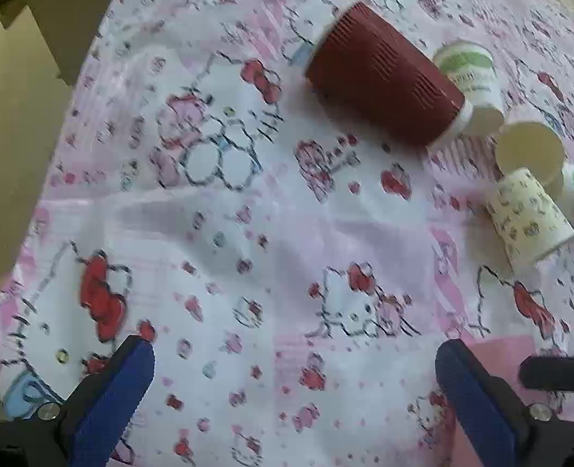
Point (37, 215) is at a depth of 21.9 cm.
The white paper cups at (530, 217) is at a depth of 20.7 cm.
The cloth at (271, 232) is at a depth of 21.7 cm.
